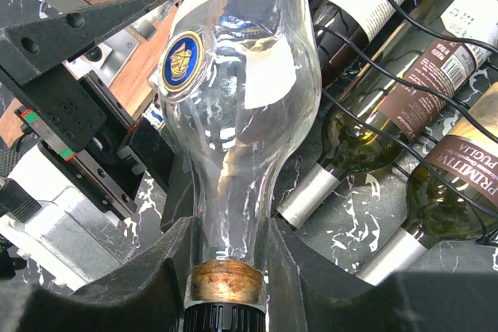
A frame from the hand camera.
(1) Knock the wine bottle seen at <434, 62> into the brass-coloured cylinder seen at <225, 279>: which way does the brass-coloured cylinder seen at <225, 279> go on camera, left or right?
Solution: Left.
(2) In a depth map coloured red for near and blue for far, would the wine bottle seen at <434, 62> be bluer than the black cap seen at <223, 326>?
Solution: Yes.
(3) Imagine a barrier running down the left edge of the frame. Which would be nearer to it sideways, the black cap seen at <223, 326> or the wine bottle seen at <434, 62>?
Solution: The black cap.
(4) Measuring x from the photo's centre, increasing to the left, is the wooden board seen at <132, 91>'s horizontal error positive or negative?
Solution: Positive.
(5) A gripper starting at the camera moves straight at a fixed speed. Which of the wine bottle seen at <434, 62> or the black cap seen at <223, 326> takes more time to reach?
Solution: The wine bottle.
